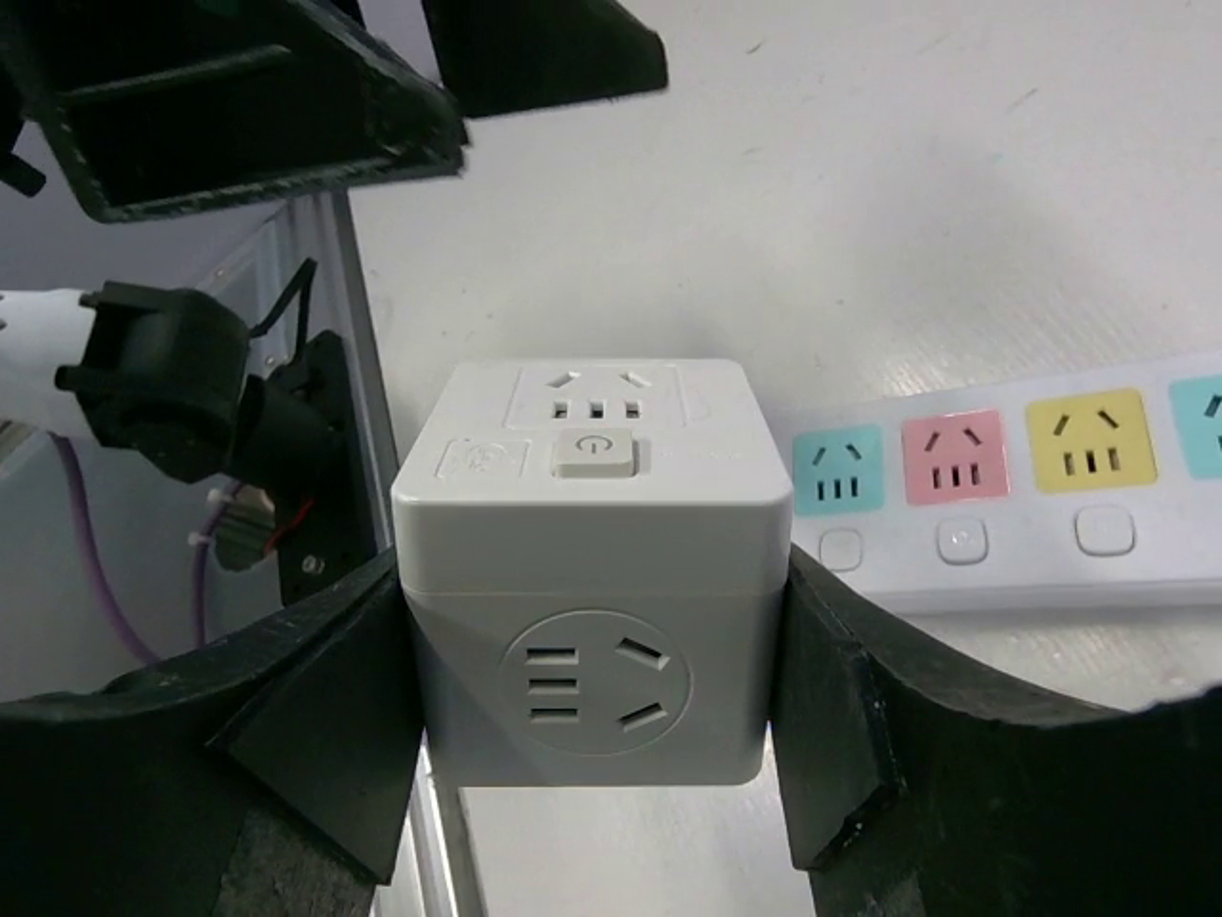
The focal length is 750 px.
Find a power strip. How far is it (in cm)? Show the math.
Pixel: (1066, 491)
Endpoints: (996, 387), (1014, 610)
Apparent span = √((1014 - 996)² + (610 - 387)²) = 224 px
Physical span ≈ 7.9 cm
Depth = focal length × physical span / apparent span = 750 × 7.9 / 224 = 26.5 cm
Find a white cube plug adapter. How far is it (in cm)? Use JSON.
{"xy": [596, 507], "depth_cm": 10.5}
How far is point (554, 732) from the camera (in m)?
0.121
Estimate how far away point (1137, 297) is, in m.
0.284
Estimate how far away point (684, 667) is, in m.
0.115
